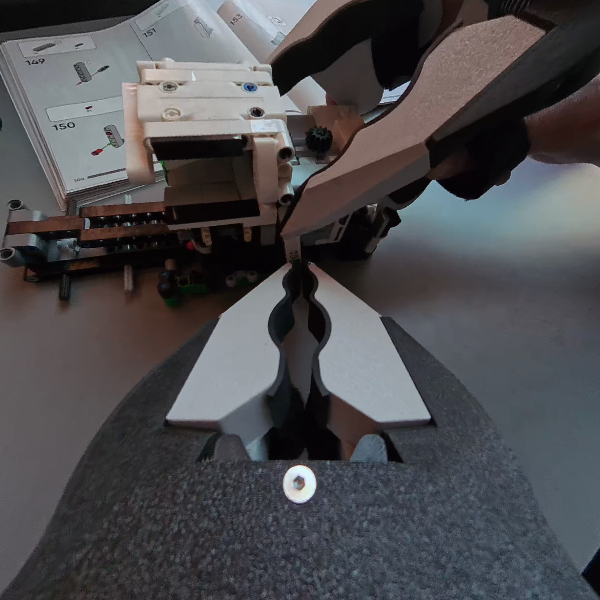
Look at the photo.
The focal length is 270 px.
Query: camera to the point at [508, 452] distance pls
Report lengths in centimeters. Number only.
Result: 6
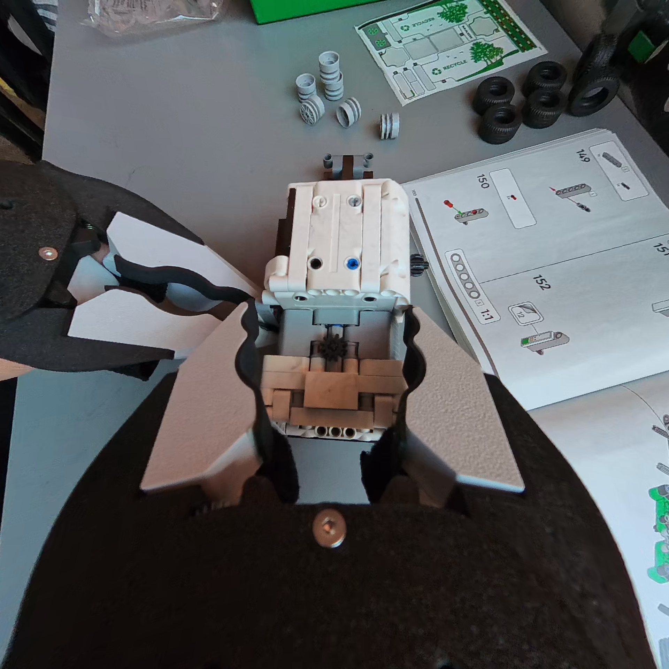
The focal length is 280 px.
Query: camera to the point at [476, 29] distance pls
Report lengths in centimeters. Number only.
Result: 27
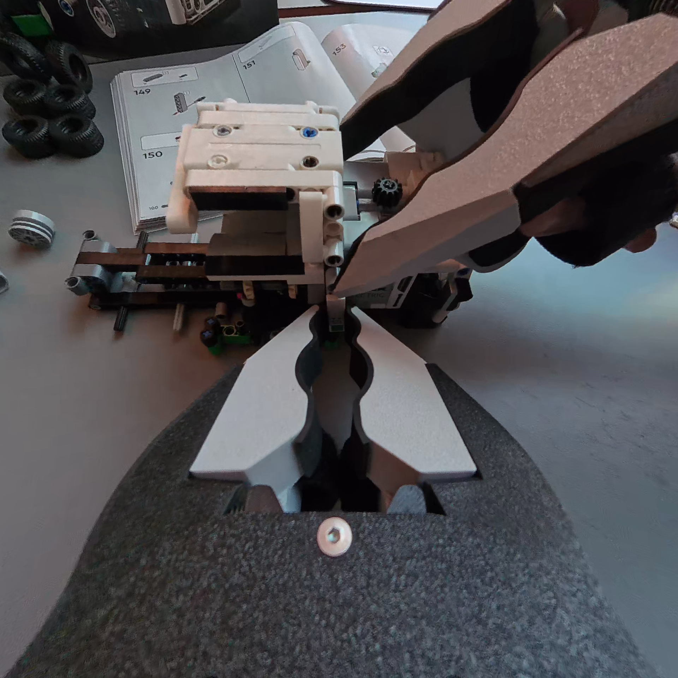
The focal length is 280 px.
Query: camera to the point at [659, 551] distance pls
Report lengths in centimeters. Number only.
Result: 14
